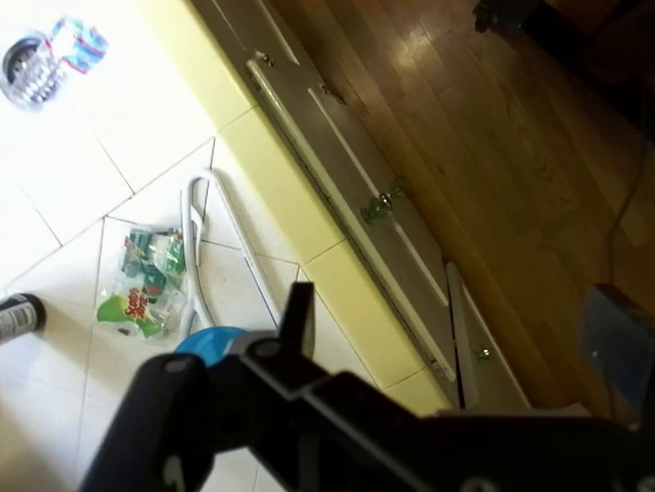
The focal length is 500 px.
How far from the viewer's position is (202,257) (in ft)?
1.724

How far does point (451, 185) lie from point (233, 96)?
975mm

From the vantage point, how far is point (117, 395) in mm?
574

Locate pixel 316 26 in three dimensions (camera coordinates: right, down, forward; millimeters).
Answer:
(-27, -593, 1356)

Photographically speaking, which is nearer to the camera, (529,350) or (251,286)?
(251,286)

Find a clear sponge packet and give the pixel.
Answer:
[143, 287]

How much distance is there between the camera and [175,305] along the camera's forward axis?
1.739 feet

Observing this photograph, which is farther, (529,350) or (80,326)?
(529,350)

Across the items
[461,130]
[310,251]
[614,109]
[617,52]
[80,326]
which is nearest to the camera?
[310,251]

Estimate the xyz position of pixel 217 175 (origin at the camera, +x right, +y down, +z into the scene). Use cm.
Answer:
(-10.9, -7.1, 50.6)

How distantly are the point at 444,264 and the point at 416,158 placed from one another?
0.302 meters

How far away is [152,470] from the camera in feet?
0.266

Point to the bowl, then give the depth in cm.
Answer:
(212, 344), 49.1 cm

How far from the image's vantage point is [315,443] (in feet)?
0.313

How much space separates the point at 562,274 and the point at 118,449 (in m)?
1.425

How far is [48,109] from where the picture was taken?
0.531 m

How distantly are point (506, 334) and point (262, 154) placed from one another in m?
1.124

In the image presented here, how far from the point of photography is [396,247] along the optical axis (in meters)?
0.736

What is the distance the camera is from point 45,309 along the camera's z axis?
57.4 centimetres
